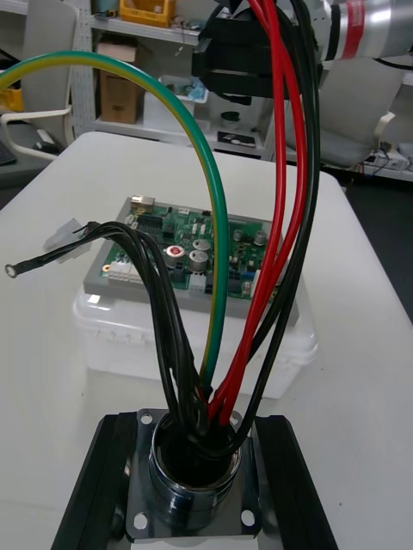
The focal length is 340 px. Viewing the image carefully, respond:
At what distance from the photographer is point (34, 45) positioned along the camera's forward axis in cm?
127.1

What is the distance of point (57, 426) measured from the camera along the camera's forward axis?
0.343 meters

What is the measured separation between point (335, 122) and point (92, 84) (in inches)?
67.85

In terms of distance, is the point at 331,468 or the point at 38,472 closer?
the point at 38,472

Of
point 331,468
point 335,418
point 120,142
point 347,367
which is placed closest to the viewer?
point 331,468

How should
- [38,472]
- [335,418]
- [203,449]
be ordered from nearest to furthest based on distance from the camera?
[203,449], [38,472], [335,418]

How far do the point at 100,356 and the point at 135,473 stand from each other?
0.288 metres

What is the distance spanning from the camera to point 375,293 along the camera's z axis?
0.590 metres

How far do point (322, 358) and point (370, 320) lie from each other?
5.20 inches

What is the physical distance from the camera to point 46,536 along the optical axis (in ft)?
0.905

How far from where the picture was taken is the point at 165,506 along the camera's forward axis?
0.086 meters

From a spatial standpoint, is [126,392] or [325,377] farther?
[325,377]

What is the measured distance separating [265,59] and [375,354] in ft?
1.338

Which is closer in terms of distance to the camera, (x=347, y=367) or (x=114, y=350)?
(x=114, y=350)

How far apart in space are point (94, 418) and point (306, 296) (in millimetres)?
267

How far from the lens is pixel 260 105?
2.738m

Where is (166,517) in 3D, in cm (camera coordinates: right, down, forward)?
(-0.9, 6.2, 8.5)

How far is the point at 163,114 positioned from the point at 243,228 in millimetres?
2510

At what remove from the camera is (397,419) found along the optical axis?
40.6cm

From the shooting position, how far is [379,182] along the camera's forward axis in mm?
2781

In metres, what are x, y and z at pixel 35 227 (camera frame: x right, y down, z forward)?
(-0.296, -0.082, 0.592)

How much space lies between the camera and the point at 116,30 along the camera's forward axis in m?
2.223

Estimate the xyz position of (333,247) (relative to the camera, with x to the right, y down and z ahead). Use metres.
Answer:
(0.262, -0.052, 0.681)
